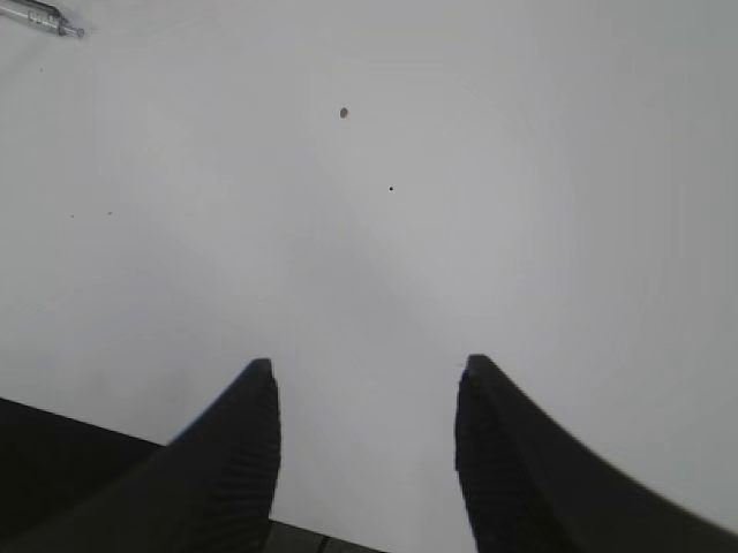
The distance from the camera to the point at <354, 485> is 0.359m.
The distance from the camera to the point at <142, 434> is 0.348m.
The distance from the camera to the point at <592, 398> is 0.375m.
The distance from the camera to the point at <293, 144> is 0.366m.
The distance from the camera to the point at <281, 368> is 0.358m.
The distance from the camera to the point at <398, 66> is 0.375m.
